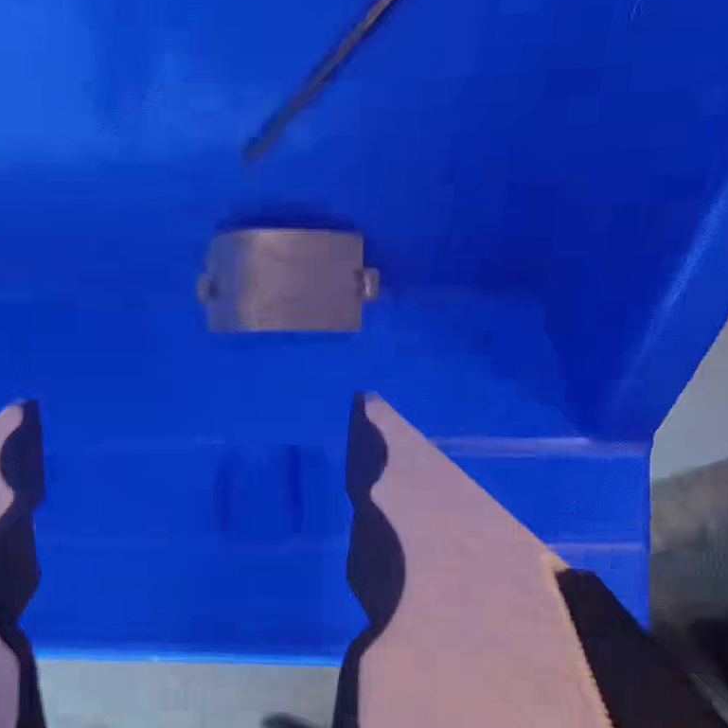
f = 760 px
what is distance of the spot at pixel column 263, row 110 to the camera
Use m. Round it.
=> I'd say 0.18 meters.
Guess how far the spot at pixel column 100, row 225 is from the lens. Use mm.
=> Around 193 millimeters.
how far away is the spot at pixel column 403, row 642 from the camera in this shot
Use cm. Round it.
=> I'd estimate 8 centimeters.
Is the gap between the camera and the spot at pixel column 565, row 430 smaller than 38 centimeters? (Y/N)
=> Y.
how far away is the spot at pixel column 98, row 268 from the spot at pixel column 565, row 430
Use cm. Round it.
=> It's about 13 centimeters.
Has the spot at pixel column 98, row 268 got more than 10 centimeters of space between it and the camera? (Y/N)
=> Y.
